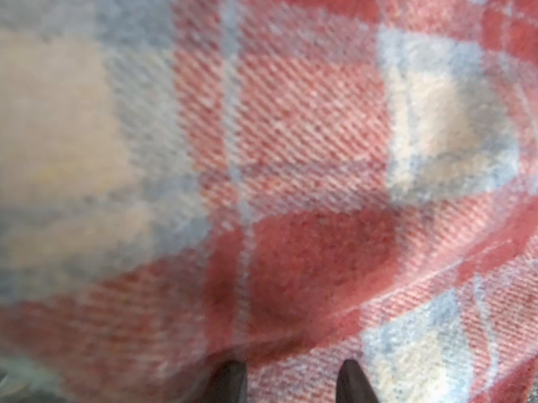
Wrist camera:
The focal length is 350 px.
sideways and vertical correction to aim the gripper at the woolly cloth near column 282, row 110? 0.0 inches to the left / 2.6 inches up
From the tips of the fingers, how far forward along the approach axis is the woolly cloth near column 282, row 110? 0.5 inches
